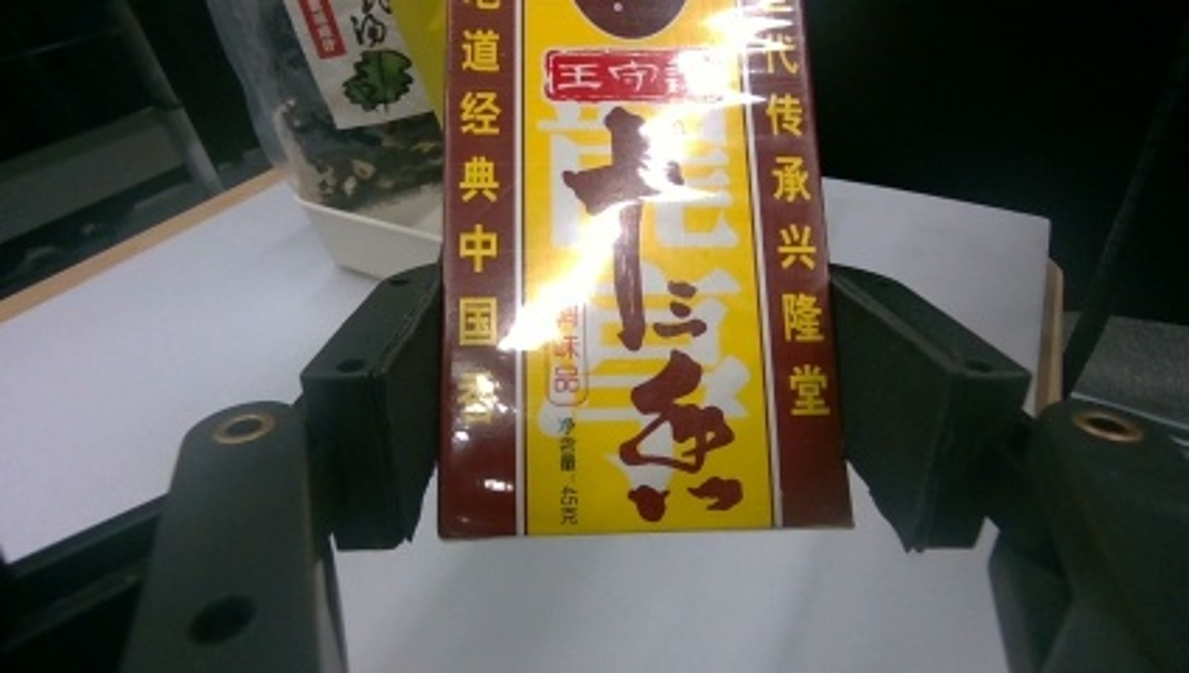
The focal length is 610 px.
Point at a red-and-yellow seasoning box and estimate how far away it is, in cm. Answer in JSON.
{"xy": [640, 391], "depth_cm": 8.1}
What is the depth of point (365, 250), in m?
0.334
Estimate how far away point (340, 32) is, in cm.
29.2
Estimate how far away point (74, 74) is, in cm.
165.5
